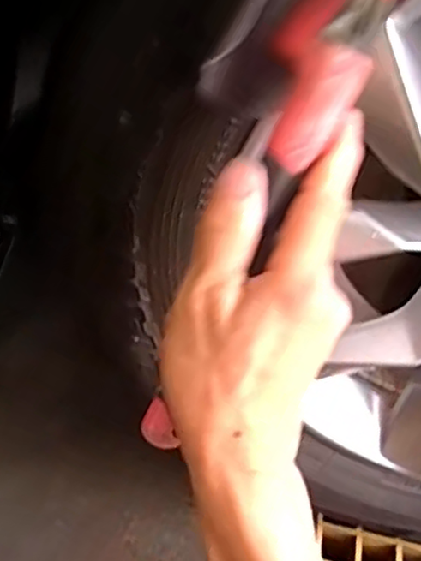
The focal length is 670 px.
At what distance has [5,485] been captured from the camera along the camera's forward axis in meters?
0.658

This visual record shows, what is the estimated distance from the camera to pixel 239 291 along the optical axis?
275 mm

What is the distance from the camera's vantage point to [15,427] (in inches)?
27.49

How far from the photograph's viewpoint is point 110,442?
26.05 inches

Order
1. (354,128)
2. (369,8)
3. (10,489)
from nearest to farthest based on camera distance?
(369,8), (354,128), (10,489)

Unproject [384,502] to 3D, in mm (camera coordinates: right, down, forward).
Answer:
(150, 193, 592)

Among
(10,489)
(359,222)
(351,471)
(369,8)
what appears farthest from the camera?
(10,489)

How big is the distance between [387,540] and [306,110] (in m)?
0.521

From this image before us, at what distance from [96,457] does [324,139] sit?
18.47 inches

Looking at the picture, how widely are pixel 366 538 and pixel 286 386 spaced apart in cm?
44.8

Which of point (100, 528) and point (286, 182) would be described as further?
point (100, 528)

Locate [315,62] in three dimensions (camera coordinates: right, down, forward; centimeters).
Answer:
(4.2, -8.8, 26.9)

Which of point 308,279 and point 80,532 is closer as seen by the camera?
point 308,279

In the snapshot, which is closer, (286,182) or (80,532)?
(286,182)

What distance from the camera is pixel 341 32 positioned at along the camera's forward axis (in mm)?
267

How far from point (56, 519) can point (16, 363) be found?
0.628 ft

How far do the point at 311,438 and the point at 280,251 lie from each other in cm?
34.5

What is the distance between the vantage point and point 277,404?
28.2 centimetres

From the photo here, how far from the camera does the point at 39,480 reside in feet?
2.153

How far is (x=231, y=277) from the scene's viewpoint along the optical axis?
275 millimetres

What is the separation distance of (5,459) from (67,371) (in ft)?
0.360

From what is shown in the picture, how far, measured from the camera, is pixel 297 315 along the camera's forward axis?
270mm

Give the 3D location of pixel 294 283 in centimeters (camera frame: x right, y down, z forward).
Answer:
(3.3, 0.1, 26.8)
